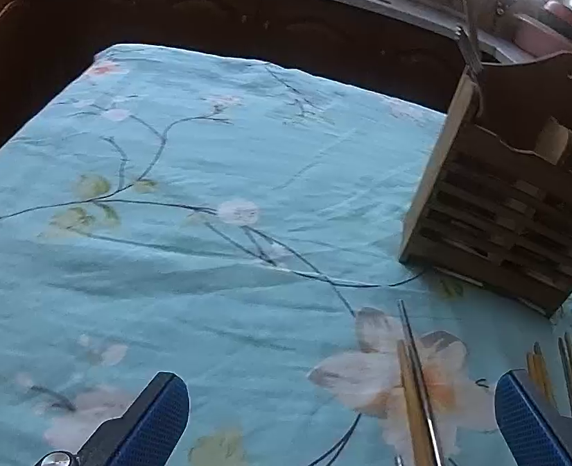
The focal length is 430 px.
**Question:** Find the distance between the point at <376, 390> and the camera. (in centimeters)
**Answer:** 21.6 cm

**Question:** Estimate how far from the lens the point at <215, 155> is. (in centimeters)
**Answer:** 35.7 cm

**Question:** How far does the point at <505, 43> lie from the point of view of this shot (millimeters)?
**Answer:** 1310 mm

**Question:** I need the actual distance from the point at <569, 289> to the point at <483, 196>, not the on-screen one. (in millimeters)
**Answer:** 113 mm

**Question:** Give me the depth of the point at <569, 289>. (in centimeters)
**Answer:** 27.6 cm

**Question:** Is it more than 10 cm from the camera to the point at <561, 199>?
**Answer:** yes

